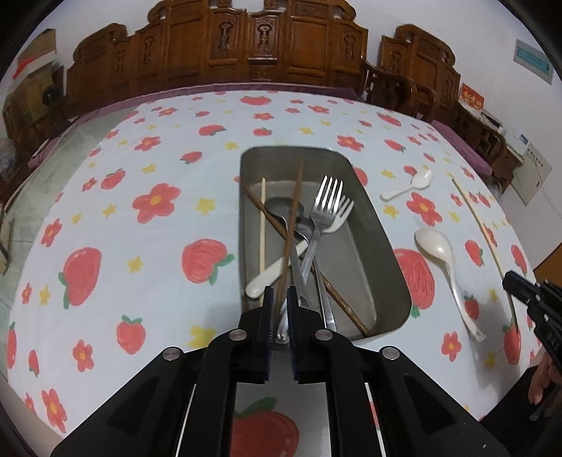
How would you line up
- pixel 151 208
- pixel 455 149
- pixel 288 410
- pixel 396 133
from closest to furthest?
pixel 288 410
pixel 151 208
pixel 396 133
pixel 455 149

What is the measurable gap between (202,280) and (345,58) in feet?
4.43

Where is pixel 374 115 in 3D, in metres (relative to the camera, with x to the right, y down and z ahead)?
(0.269, -0.352, 0.500)

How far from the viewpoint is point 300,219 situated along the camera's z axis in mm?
223

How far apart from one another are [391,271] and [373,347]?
0.07 m

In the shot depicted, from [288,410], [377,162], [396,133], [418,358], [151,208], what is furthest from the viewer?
[396,133]

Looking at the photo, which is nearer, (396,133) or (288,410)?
(288,410)

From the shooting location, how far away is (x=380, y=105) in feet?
2.60

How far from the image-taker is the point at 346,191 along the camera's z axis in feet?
0.78

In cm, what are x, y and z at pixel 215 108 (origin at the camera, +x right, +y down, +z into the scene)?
(-15.3, -31.0, 42.8)

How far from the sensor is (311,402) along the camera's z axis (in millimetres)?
133

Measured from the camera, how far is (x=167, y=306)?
6.67 inches

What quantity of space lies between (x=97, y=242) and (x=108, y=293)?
78mm

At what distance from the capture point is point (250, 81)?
3.154ft

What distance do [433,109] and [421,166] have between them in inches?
21.76

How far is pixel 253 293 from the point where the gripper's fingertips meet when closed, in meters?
0.04

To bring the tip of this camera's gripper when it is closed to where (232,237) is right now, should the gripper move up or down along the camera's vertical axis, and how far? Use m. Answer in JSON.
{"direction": "up", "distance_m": 0.036}

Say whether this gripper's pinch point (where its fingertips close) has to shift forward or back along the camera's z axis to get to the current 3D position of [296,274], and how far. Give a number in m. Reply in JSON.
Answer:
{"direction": "forward", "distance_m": 0.053}

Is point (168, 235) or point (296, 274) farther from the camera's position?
point (168, 235)

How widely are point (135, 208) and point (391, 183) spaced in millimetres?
375

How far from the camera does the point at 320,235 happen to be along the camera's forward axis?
0.736ft

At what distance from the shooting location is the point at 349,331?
0.17 m

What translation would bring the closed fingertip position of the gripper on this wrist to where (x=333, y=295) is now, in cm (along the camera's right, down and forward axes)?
(4.8, 1.7, 5.7)

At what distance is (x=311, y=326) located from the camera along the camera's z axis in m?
0.08

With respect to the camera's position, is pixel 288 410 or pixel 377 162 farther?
pixel 377 162

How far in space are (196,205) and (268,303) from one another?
0.603 ft

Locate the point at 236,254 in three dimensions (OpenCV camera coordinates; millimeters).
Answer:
(-43, 15, 207)
